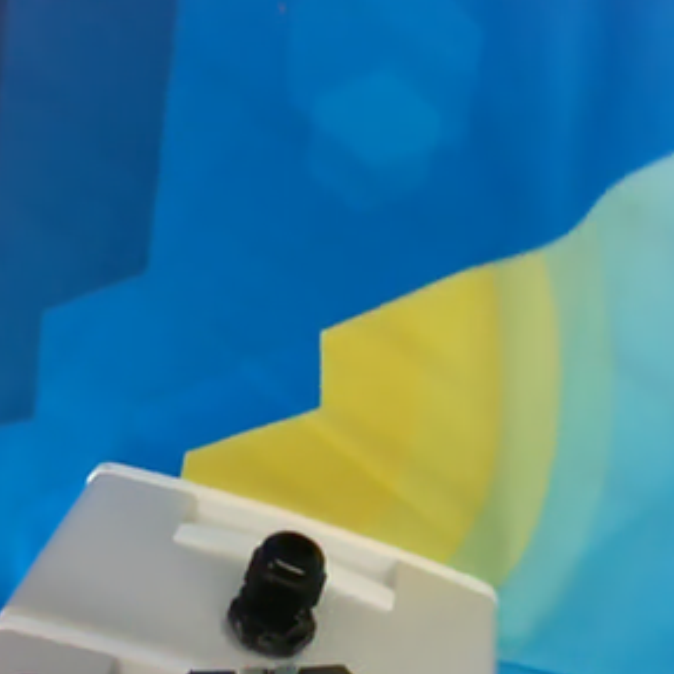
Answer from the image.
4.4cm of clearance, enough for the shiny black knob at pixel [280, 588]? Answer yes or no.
Yes.
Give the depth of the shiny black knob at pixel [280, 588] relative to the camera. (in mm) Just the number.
348
